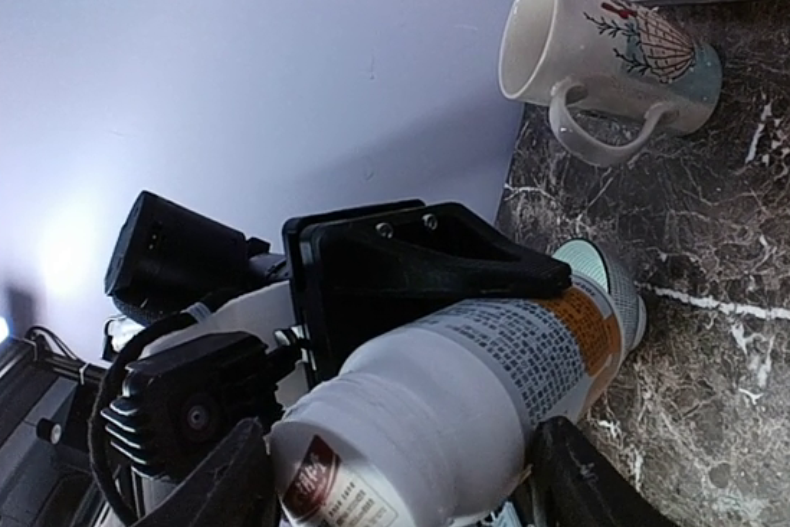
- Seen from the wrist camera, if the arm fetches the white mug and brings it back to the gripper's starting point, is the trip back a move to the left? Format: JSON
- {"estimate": "yes"}
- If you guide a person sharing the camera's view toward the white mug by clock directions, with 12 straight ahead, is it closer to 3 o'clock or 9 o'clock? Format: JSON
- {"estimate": "3 o'clock"}
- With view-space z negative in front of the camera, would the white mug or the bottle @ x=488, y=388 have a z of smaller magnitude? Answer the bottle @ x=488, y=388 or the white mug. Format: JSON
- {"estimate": "the bottle"}
